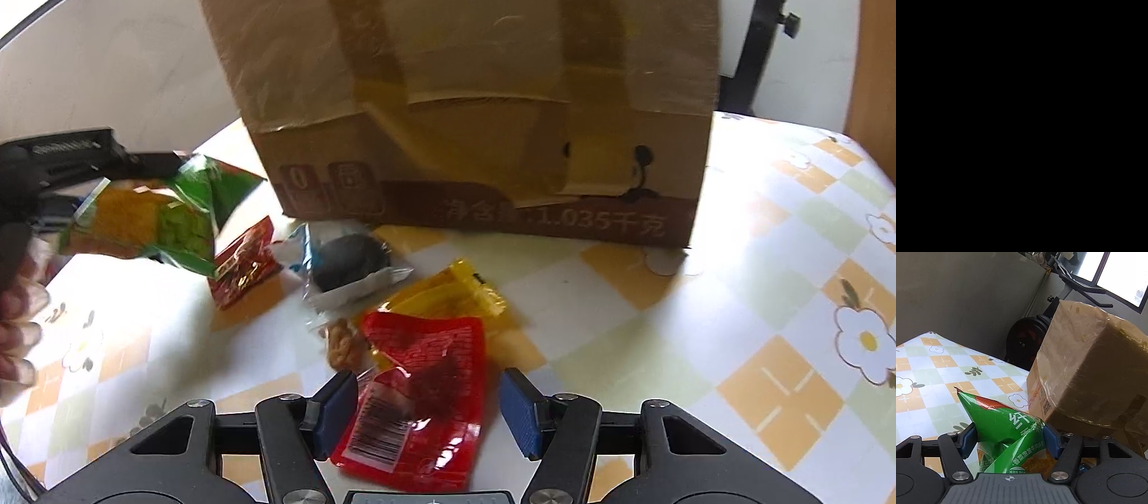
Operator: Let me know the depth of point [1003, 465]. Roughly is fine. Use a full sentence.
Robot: Point [1003, 465] lies at roughly 10 centimeters from the camera.
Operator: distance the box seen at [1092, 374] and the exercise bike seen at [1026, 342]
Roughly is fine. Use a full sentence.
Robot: The straight-line distance between the box seen at [1092, 374] and the exercise bike seen at [1026, 342] is 120 centimeters.
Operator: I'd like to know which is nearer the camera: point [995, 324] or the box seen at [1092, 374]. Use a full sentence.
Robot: Of point [995, 324] and the box seen at [1092, 374], the one in front from the camera's view is the box seen at [1092, 374].
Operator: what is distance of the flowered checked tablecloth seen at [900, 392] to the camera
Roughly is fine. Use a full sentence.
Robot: From where the picture was taken, the flowered checked tablecloth seen at [900, 392] is about 24 centimeters away.
